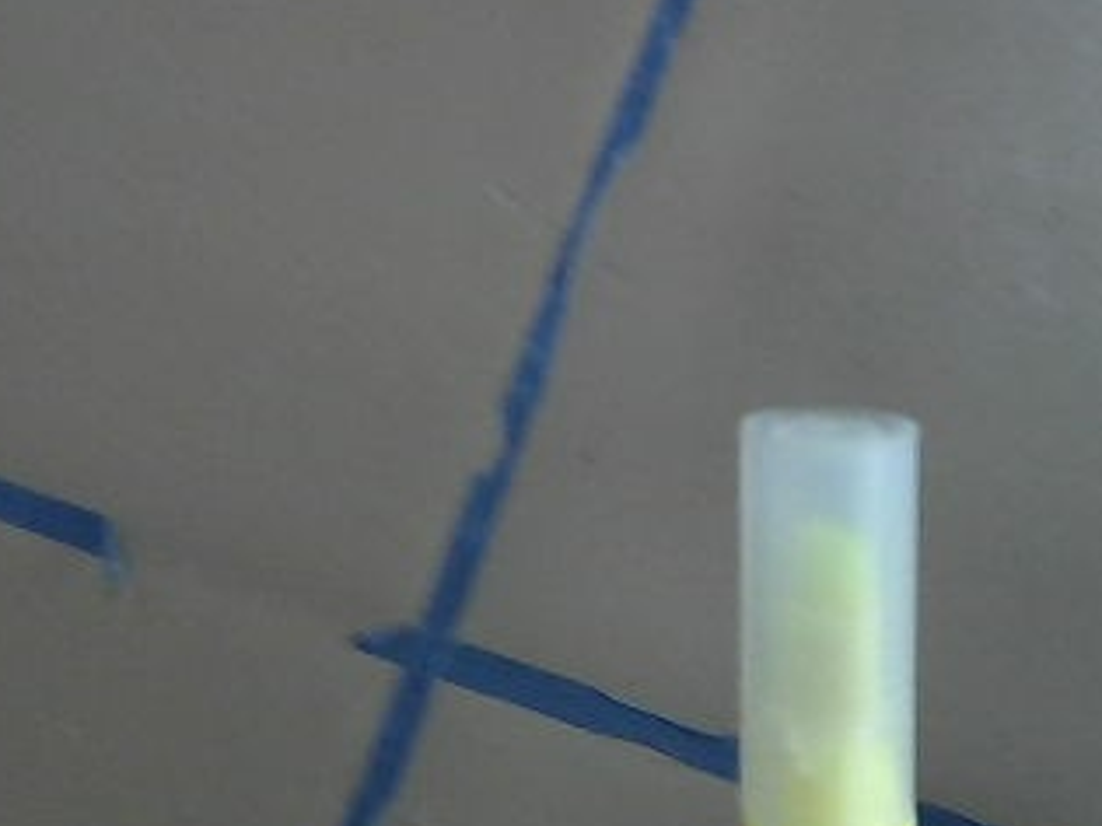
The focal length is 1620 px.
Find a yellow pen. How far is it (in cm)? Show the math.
Position in the image: (830, 481)
Edges: (743, 756), (911, 756)
Apparent span = 911 − 743 = 168 px
True span ≈ 1.4 cm
Distance = focal length × true span / apparent span = 1620 × 1.4 / 168 = 13.5 cm
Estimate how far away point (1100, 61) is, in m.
0.434
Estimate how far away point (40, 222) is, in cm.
44.8
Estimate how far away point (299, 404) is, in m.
0.421
